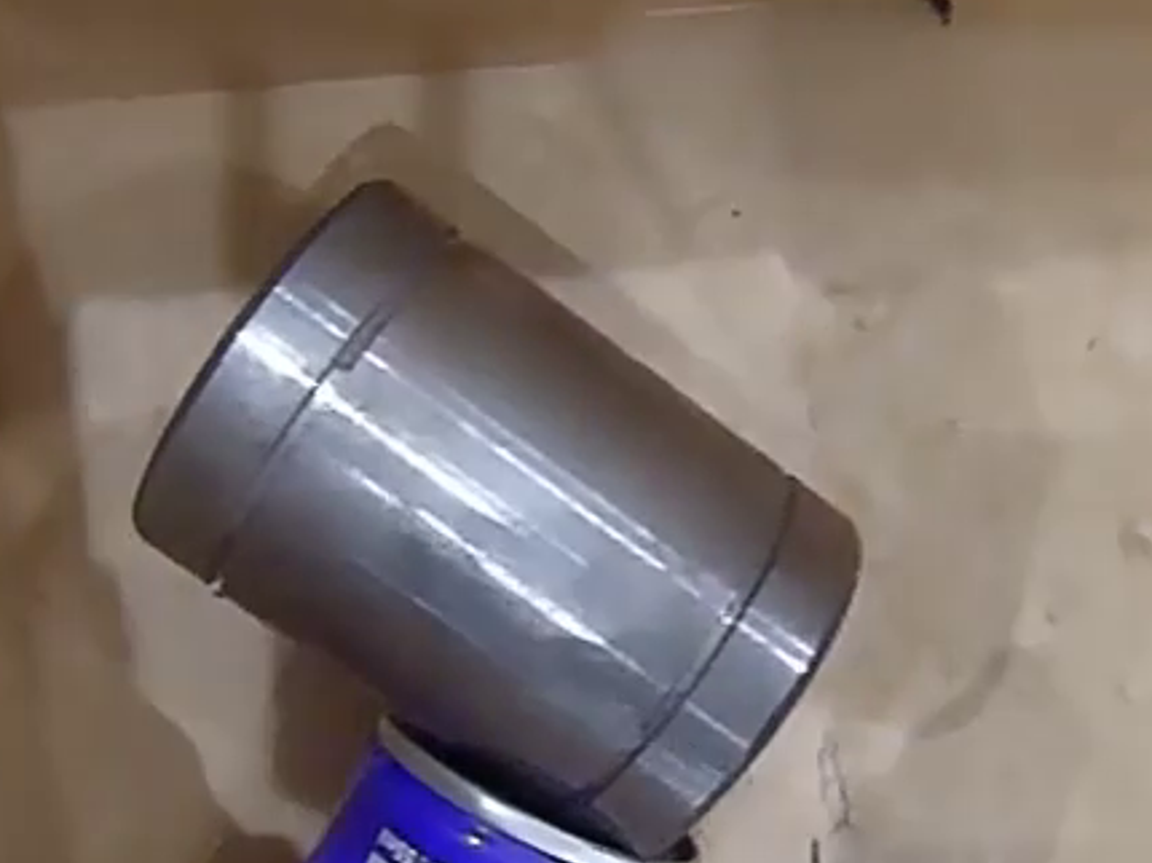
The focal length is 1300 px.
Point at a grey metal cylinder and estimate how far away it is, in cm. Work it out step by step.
Position in the image: (408, 456)
Edges: (229, 333), (778, 722)
Size in the image = √((778 - 229)² + (722 - 333)²) = 673 px
Real size ≈ 6.8 cm
Depth = focal length · real size / size in the image = 1300 · 6.8 / 673 = 13.1 cm
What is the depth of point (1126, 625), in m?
0.188
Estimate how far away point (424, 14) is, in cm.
15.3
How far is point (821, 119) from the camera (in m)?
0.180
